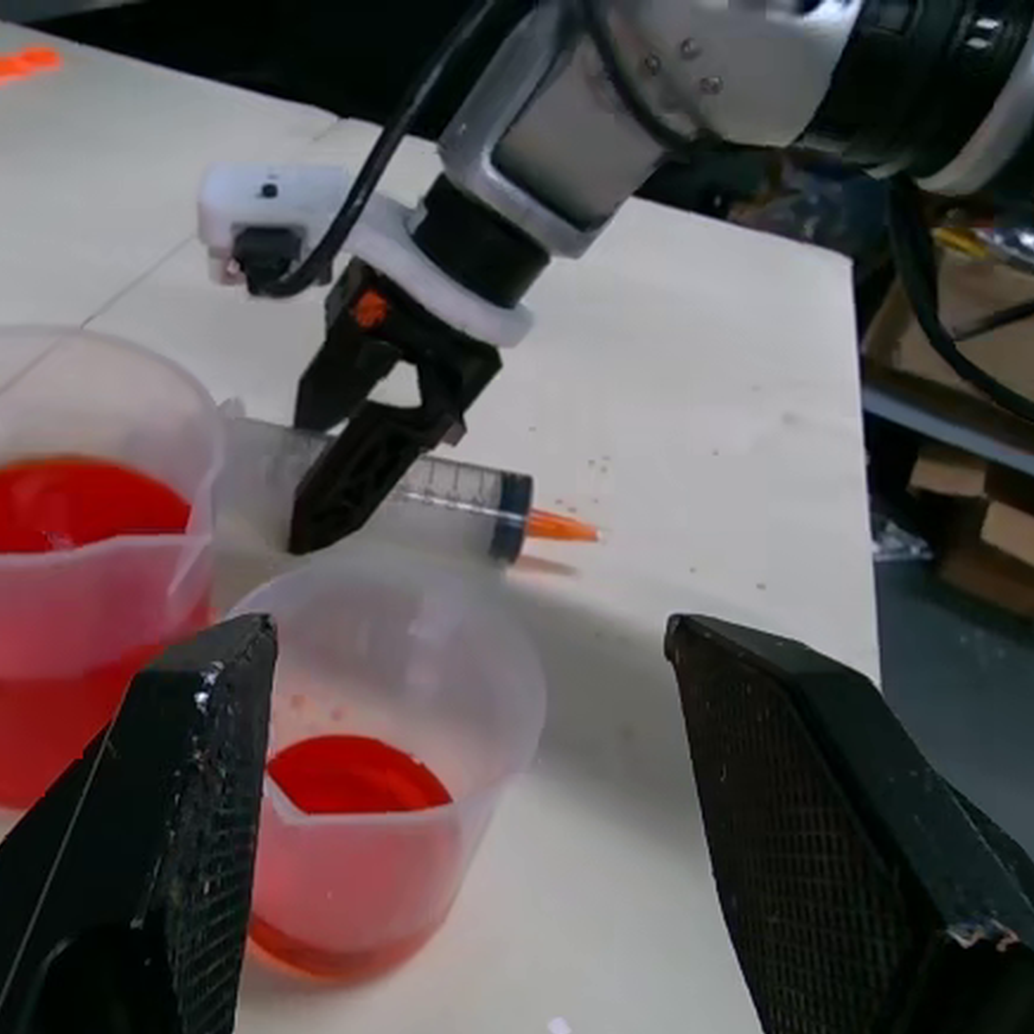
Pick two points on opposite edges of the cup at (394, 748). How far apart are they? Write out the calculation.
Real size ≈ 10.8 cm
Edge pixels: (383, 557), (407, 958)
Size in the image = sqrt((407 - 383)^2 + (958 - 557)^2) = 402 px
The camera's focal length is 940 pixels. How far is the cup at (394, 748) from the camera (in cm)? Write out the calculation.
Distance = focal length * real size / size in the image = 940 * 10.8 / 402 = 25.3 cm
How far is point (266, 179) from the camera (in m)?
0.290
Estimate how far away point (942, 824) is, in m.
0.062
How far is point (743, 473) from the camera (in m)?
0.454
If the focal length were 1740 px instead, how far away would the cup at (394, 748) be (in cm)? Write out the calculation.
Distance = focal length * real size / size in the image = 1740 * 10.8 / 402 = 46.7 cm
